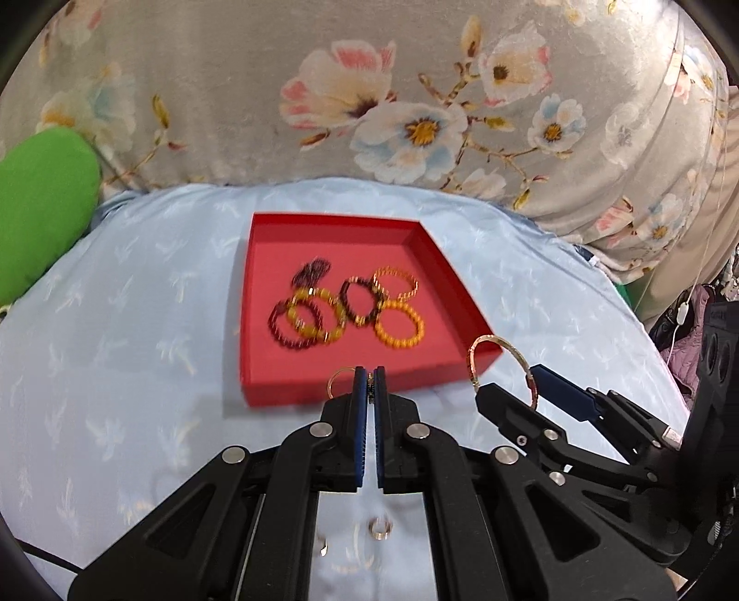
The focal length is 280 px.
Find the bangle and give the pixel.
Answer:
(496, 338)

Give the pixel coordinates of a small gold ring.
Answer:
[333, 384]

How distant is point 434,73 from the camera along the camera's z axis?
1.147ft

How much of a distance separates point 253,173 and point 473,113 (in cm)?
42.9

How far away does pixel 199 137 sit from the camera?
364mm

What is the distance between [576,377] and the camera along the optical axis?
0.323 m

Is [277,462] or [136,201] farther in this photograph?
[136,201]

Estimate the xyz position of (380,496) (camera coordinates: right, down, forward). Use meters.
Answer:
(0.008, 0.155, 0.186)

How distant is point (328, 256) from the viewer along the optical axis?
0.373 metres

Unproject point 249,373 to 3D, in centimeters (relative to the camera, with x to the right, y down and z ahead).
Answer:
(-10.4, 6.3, 22.4)

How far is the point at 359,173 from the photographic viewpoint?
52.2 cm

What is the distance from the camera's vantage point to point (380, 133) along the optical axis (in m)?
0.450

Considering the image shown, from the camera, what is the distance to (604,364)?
35.7cm

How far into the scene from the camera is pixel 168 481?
14.4 centimetres

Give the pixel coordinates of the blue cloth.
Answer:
[115,370]

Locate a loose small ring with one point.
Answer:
(381, 526)

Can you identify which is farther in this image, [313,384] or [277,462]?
[313,384]

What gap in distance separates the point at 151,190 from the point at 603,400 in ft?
2.308

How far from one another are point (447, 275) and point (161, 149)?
0.525 metres

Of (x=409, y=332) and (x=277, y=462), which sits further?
(x=409, y=332)

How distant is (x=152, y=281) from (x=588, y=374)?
61.7 centimetres
